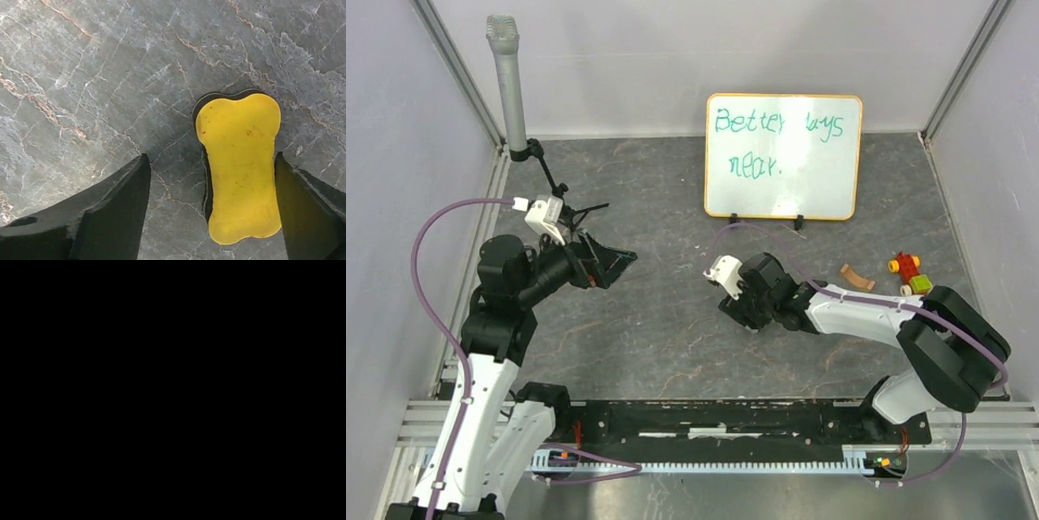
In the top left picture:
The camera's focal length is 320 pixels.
Input: 300 millimetres: is the yellow bone-shaped eraser at pixel (239, 165) farther than that from the camera?
A: Yes B: No
Output: B
Input: Quick one: depth of the surface at (113, 241)?
A: 50 millimetres B: 98 millimetres
Output: B
Input: Given 300 millimetres, is the surface at (170, 104) nearer the camera than that?
A: Yes B: No
Output: A
Input: Is the gap between the camera and the surface at (113, 3) smaller than 100 millimetres?
A: No B: Yes
Output: A
